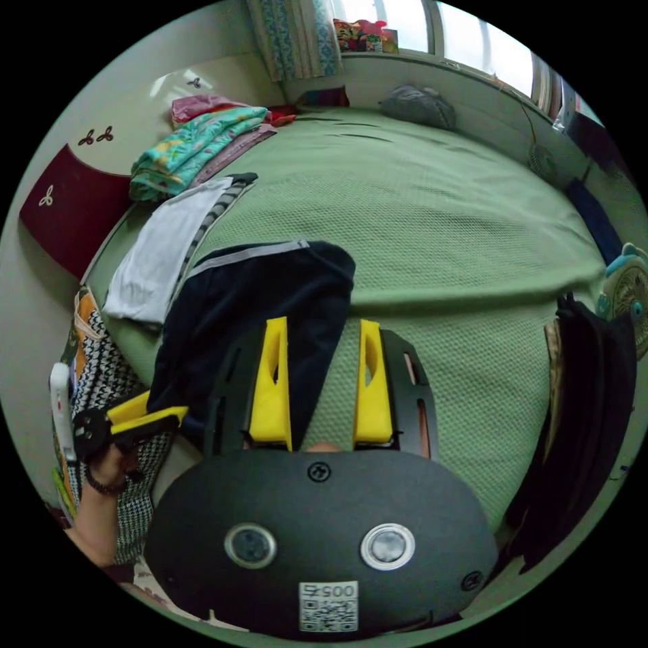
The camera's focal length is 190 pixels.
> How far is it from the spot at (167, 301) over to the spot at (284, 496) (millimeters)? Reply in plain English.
Roughly 343 mm.
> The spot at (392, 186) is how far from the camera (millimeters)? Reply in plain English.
It's about 307 mm away.
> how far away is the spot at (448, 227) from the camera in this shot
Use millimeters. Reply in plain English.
258 mm.
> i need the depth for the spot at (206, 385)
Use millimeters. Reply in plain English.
Looks like 205 mm.
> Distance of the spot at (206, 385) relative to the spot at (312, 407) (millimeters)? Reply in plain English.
About 137 mm.
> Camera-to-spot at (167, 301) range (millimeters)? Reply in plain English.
256 mm from the camera.
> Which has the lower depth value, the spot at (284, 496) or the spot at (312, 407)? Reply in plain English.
It looks like the spot at (284, 496) is nearer.
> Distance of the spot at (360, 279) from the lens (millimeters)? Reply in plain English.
Around 239 mm.
